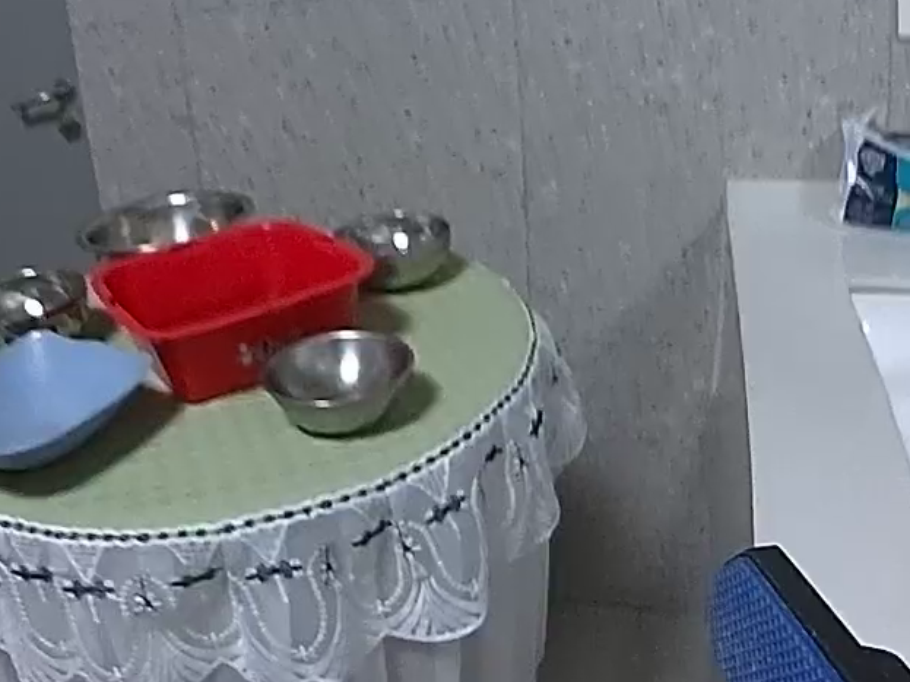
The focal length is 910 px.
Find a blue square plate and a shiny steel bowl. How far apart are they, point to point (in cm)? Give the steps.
Blue square plate: at (47, 392), depth ≈ 75.6 cm
Shiny steel bowl: at (339, 378), depth ≈ 68.1 cm
Offset across the image ≈ 25.1 cm
Depth offset = 75.6 - 68.1 = 7.5 cm
Straight-line distance = √(offset across the image² + depth offset²) = √(25.1² + 7.5²) = 26.2 cm
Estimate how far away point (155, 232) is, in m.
1.050
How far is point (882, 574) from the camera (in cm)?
52.2
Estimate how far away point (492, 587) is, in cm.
69.7
